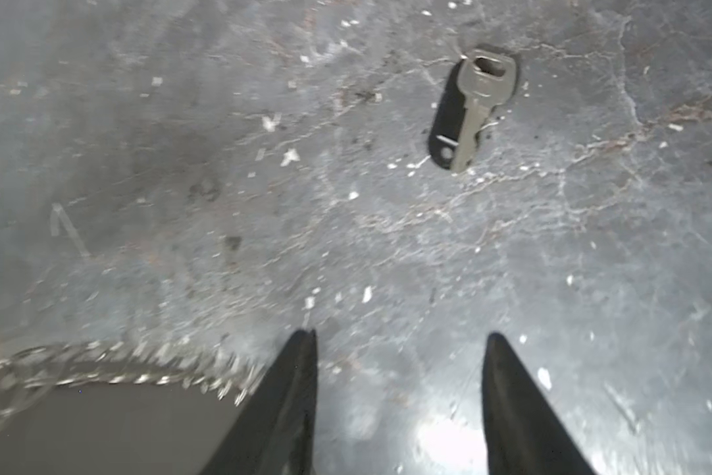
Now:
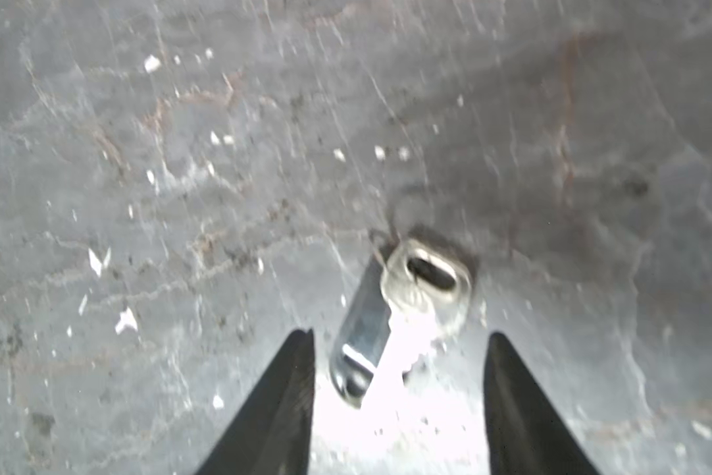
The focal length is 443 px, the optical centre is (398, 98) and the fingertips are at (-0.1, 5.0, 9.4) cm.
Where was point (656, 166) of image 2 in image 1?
out of view
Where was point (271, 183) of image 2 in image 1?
[383, 42]
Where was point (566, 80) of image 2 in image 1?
out of view
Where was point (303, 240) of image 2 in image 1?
[406, 73]
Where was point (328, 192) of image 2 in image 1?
[420, 38]
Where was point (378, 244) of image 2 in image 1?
[455, 62]
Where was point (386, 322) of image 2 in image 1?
[462, 106]
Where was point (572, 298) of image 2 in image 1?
[582, 64]
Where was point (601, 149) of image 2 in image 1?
out of view
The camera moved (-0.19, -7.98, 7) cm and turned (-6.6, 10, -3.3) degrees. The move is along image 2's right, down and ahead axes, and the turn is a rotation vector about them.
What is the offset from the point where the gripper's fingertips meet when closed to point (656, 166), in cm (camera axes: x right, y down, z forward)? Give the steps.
In image 1: out of view, so can't triangulate
Depth by eye: about 11.0 cm
Right of the camera = (x - centre x) * depth / focal length = (656 - 398) * 11.0 / 443 = 6.4 cm
Down from the camera = (y - centre y) * depth / focal length = (166 - 98) * 11.0 / 443 = 1.7 cm
From the fingertips = (right, down, depth) - fingertips = (6.4, 1.7, 11.0) - (-0.1, 5.0, 9.4) = (6.5, -3.3, 1.6) cm
Between the fingers? no
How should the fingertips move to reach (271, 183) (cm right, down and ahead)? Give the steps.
In image 1: (383, 42)
Lens distortion: small
Corrected for the turn = (383, 42) rotated by (6.6, -10, 3.3) degrees = (308, -16)
Disparity in y = -16 - 183 = -199 px
Pixels from centre = -16 - 98 = -114 px
Depth = (focal length * move down - pixels from centre * move ahead) / disparity = (443 * (-7.98) - (-114) * 7) / (-199) = (-3535.14 - (-798)) / (-199) = -2737.14 / (-199) = 13.8 cm
Right of the camera: about -3.9 cm
Down from the camera: about 2.5 cm
From the fingertips = (right, down, depth) - fingertips = (-3.9, 2.5, 13.8) - (-0.1, 5.0, 9.4) = (-3.8, -2.5, 4.4) cm
Between the fingers? no
